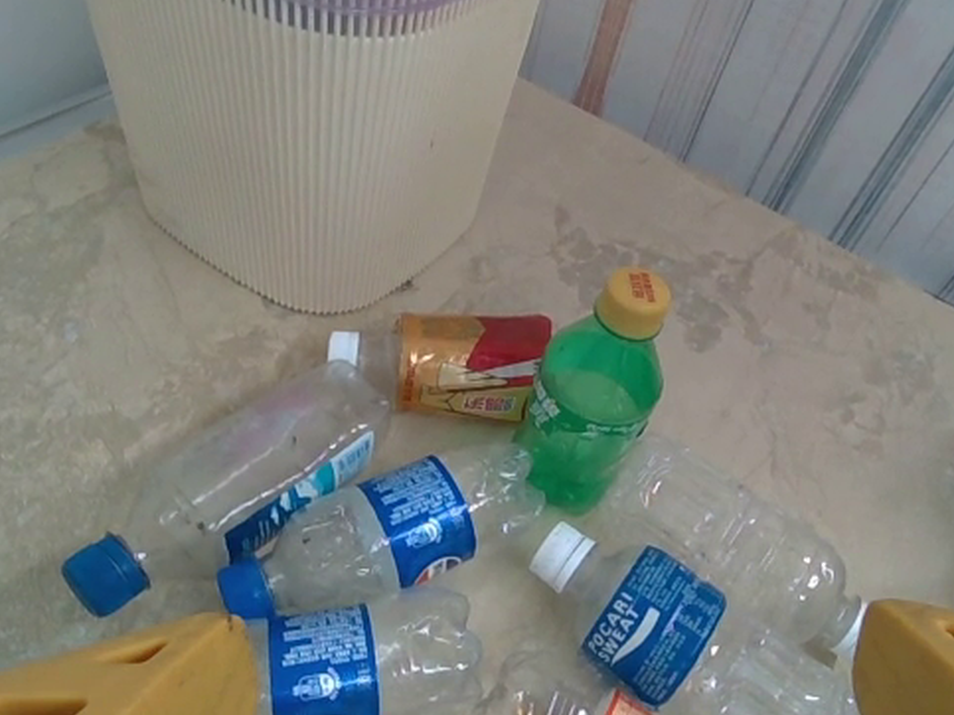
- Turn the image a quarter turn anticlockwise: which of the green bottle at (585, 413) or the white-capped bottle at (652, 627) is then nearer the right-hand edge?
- The white-capped bottle
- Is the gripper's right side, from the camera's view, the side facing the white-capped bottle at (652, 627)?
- Yes
